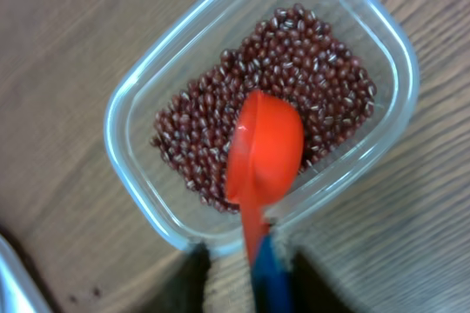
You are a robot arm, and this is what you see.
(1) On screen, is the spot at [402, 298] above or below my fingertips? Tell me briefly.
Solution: The spot at [402, 298] appears below the fingertips in the picture.
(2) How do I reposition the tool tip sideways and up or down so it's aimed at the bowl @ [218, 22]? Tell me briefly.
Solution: 2 cm left and 7 cm up, then it's aligned.
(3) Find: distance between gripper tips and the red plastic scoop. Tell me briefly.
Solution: It's 5 cm.
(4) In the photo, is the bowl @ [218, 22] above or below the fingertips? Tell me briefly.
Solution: The bowl @ [218, 22] appears above the fingertips in the photo.
